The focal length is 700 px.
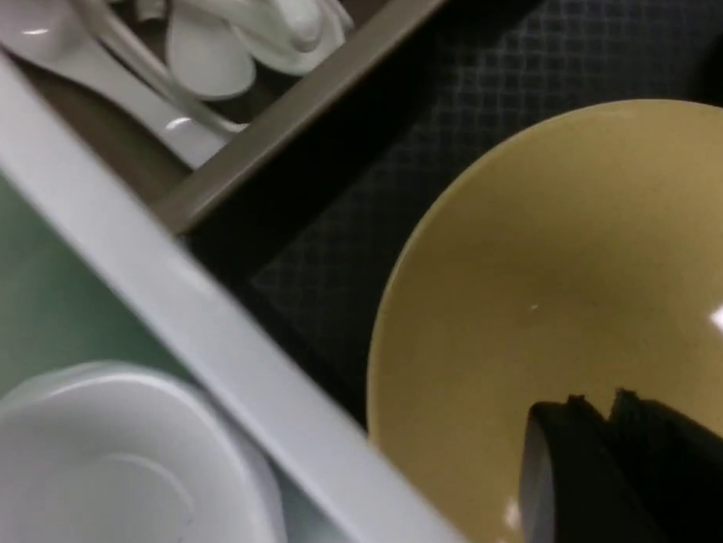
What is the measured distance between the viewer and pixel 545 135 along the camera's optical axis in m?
0.282

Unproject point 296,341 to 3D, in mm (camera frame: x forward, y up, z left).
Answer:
(330, -33, 31)

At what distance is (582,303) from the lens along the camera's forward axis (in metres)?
0.345

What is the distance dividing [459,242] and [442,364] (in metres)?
0.055

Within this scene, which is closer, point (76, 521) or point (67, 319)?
point (76, 521)

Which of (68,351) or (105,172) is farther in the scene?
(68,351)

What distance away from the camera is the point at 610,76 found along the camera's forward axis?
1.266 feet

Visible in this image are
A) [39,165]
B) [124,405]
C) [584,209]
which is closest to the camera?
[39,165]

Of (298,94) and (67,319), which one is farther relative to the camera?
(67,319)

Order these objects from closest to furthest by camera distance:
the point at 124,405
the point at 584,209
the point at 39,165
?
1. the point at 39,165
2. the point at 124,405
3. the point at 584,209

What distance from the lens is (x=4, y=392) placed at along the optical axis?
0.324 meters

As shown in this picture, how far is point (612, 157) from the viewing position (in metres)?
0.299

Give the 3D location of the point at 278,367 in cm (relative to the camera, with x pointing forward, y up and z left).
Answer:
(19.6, -2.7, 2.3)

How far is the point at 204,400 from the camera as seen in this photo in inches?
9.92

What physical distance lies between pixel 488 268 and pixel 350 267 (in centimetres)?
7.1

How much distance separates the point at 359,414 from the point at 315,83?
0.149 meters

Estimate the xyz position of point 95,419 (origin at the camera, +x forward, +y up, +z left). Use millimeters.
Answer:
(254, -54, 97)

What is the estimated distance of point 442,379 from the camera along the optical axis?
302 mm

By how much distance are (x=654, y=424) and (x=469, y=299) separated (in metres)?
0.203

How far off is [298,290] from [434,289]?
0.082m

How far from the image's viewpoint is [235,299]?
330mm

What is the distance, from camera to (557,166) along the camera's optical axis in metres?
0.294

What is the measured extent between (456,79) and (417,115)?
3.0 cm
